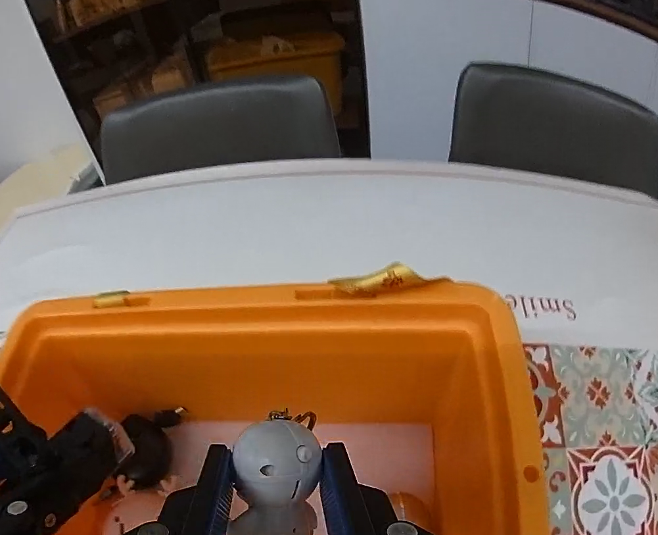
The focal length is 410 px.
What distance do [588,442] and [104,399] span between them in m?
0.395

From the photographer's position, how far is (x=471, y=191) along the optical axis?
0.504 meters

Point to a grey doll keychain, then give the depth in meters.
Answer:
(278, 493), 0.096 meters

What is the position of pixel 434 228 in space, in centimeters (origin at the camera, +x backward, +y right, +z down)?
(-45.4, 12.0, -4.8)

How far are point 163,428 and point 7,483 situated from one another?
173 millimetres

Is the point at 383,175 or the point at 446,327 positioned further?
the point at 383,175

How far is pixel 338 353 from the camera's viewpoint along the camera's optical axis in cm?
21.5

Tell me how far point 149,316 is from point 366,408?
0.153 metres

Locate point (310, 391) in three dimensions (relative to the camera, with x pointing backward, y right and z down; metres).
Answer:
(-0.246, -0.011, 0.078)

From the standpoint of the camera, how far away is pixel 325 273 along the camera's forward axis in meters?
0.414

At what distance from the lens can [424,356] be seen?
21.3 centimetres

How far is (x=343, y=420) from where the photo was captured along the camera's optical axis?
277mm

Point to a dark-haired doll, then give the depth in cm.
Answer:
[145,453], 24.7 cm

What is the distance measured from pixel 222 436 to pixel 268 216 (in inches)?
11.10

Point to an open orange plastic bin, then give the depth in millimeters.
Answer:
(270, 335), 205 millimeters

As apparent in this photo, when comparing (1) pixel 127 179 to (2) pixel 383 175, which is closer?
(2) pixel 383 175

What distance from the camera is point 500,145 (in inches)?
21.55

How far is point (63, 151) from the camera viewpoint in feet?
4.593

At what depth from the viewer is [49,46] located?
83.8cm

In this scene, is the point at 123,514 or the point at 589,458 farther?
the point at 589,458
